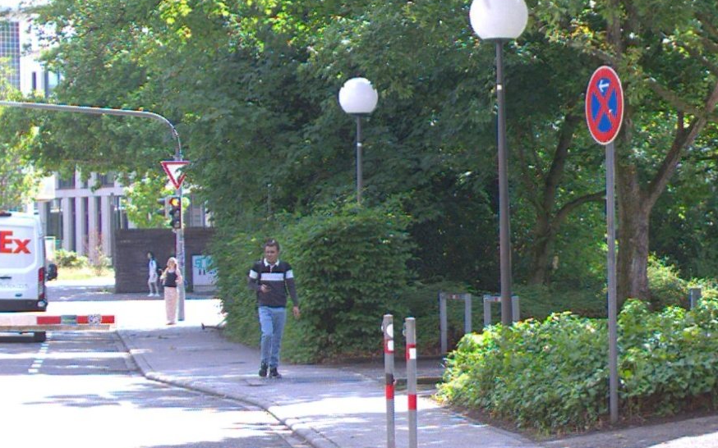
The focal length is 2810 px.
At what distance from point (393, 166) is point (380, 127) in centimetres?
113

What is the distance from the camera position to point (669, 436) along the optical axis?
21.0 meters

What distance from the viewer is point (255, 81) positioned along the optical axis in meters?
46.3

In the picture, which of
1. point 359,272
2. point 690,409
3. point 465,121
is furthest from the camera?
point 465,121

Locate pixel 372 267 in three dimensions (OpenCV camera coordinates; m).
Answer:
(0.19, 0.59, 38.26)

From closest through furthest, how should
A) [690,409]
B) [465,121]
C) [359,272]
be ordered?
[690,409] → [359,272] → [465,121]

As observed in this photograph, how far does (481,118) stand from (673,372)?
18.0 metres

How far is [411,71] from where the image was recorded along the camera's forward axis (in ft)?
120

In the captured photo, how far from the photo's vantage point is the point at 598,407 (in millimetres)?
21674

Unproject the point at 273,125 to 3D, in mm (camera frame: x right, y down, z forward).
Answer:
(-1339, -1531, 44146)

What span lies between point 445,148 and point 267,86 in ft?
12.5

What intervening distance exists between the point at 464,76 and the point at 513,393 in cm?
1798

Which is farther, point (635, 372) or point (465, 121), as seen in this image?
point (465, 121)

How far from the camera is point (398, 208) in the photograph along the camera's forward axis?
44.2 metres

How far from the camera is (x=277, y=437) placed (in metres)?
23.9

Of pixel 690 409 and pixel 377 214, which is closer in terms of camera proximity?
pixel 690 409

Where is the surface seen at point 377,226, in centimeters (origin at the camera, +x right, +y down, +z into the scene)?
(25, 4, 3829)

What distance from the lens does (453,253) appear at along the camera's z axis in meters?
46.4

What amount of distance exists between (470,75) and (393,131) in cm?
221

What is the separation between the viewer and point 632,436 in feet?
70.3

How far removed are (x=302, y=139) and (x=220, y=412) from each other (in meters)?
17.2

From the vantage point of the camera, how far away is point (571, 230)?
42977 millimetres

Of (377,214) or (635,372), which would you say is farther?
(377,214)
